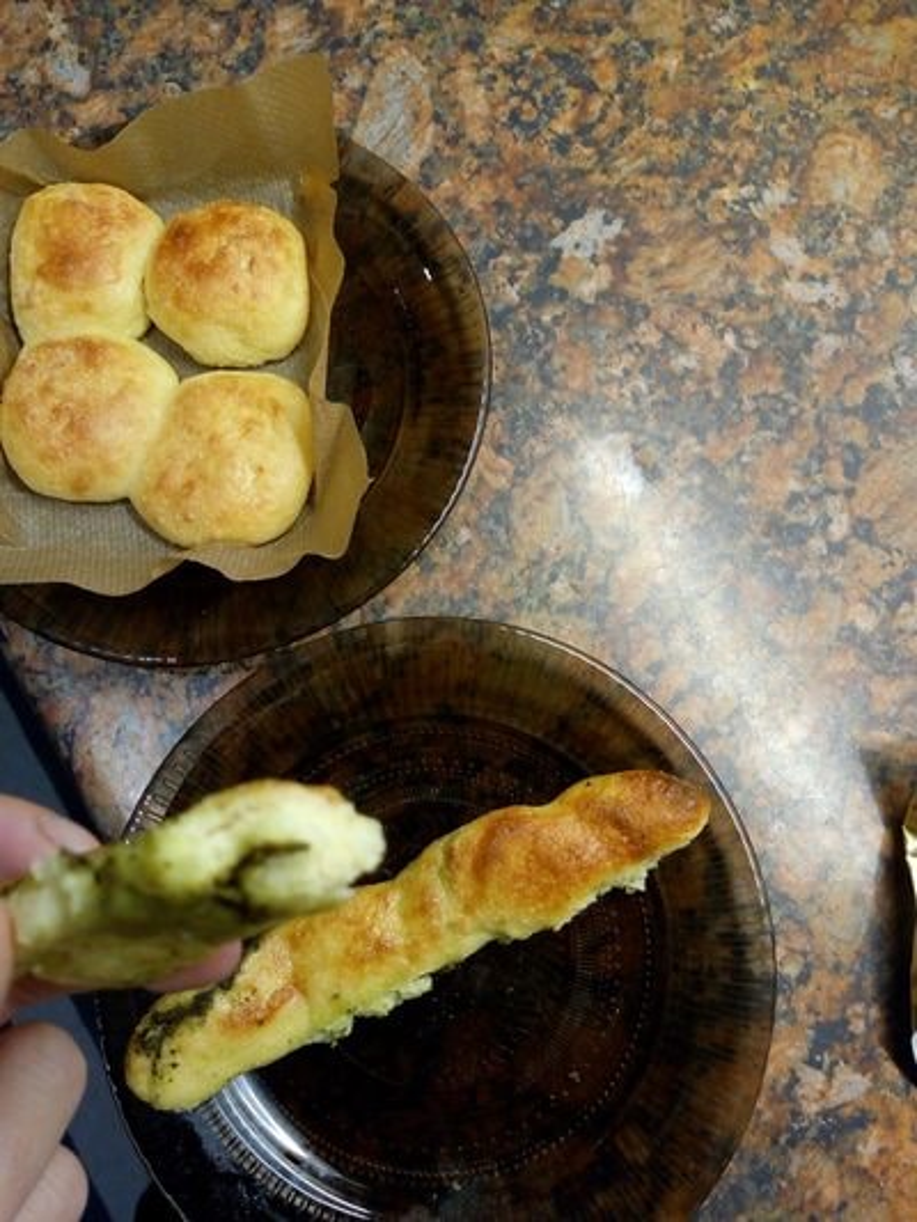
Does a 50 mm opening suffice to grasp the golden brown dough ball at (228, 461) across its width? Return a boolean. False
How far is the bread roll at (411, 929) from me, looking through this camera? About 577 mm
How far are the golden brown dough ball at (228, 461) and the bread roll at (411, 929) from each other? About 160 mm
